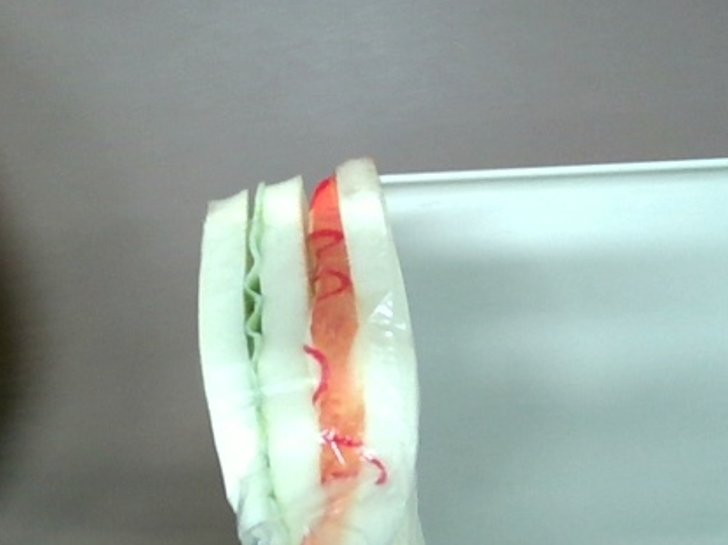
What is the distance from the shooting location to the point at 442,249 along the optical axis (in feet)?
0.986

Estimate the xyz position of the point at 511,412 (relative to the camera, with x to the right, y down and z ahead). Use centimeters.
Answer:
(6.8, 6.6, 31.1)

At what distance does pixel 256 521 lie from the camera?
0.440 ft

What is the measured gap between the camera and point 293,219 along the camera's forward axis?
17.4 centimetres

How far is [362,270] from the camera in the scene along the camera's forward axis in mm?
159

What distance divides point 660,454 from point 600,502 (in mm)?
36

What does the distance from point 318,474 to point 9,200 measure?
9.61 inches

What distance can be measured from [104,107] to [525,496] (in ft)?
0.857

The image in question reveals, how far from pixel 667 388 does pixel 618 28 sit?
156 millimetres

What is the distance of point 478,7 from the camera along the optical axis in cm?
28.5

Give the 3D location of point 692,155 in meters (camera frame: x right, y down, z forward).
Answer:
(0.137, -0.048, 0.287)

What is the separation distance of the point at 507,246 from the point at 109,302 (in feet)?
0.603

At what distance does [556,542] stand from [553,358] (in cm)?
9.5

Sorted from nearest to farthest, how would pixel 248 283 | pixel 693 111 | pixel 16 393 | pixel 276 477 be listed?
pixel 276 477 < pixel 248 283 < pixel 693 111 < pixel 16 393

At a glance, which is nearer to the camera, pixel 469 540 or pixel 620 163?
pixel 620 163

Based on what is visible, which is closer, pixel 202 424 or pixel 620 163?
pixel 620 163

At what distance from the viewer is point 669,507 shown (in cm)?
31.3

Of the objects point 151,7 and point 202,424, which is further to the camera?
point 202,424

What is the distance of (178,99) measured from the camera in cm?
30.0

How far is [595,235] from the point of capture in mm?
295

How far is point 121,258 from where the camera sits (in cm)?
31.4

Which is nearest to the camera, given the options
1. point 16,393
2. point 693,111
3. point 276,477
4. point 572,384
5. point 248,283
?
point 276,477

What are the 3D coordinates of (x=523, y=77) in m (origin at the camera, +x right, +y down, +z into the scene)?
(0.066, -0.079, 0.288)
